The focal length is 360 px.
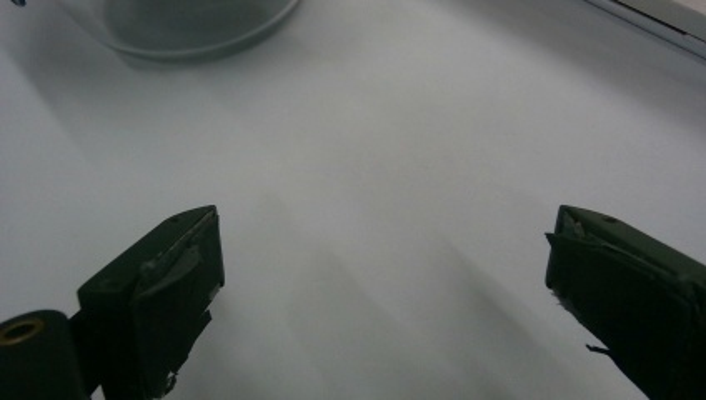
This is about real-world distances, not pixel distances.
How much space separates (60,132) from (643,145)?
0.816 ft

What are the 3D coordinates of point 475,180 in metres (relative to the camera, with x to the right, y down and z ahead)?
(0.049, -0.008, 0.142)

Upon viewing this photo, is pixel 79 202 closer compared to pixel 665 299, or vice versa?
pixel 665 299

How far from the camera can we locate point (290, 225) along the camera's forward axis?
0.134 metres

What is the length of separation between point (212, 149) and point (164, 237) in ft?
0.276

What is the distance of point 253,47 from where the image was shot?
181 millimetres

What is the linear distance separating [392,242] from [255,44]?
124mm

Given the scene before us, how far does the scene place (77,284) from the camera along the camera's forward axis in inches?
4.95

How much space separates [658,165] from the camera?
14.3 cm

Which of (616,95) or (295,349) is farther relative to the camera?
(616,95)

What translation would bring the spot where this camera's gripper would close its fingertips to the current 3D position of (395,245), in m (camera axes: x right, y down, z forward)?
(0.007, 0.008, 0.017)

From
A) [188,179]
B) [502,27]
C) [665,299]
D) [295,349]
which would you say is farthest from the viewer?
[502,27]

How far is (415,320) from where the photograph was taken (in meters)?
0.117

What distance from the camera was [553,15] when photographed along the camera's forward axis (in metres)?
0.189

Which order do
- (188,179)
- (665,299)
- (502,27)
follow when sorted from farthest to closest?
(502,27), (188,179), (665,299)

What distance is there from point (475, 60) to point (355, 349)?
0.143 m

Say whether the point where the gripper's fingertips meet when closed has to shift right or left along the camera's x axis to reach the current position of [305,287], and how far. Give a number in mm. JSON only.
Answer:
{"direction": "left", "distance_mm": 25}

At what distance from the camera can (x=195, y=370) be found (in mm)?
111

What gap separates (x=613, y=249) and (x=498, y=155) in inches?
3.27

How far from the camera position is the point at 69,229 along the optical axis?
0.136m

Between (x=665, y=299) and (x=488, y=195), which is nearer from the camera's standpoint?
(x=665, y=299)

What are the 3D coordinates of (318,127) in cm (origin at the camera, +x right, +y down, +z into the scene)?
(-1.4, -3.2, 15.6)

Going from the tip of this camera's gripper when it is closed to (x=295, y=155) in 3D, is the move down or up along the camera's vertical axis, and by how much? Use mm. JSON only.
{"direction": "up", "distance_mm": 27}

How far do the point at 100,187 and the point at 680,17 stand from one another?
267 millimetres

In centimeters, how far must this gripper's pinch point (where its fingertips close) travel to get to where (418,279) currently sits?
2.6

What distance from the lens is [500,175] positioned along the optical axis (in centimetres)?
14.3

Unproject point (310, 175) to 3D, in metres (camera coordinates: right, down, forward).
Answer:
(-0.016, -0.010, 0.144)
